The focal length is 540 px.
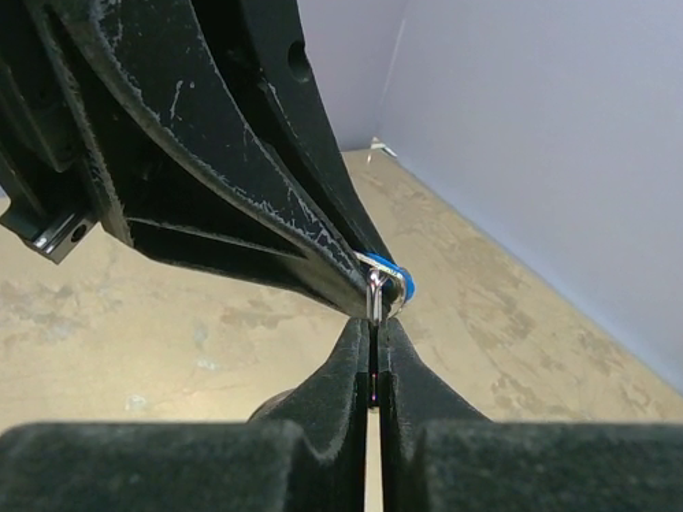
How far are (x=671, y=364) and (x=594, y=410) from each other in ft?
0.52

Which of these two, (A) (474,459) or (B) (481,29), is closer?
(A) (474,459)

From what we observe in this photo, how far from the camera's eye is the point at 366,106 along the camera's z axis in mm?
942

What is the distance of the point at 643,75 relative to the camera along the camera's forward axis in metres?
0.60

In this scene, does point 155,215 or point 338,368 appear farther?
point 155,215

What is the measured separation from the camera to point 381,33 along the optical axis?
86.8cm

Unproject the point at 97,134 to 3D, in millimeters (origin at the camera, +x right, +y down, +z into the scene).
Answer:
(-49, -24, 111)

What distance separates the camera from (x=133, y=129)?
12.2 cm

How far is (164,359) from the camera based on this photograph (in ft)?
1.66

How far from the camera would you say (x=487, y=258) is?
74.4 centimetres

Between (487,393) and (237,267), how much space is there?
1.440 feet

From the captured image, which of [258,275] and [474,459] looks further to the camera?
[258,275]

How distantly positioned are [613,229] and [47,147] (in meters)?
0.68

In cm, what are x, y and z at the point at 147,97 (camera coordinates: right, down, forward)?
(-3.4, -2.7, 9.6)

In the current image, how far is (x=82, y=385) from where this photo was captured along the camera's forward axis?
467mm

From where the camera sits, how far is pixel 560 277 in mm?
731

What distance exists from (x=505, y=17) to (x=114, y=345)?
0.64m

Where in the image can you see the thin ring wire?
(372, 295)
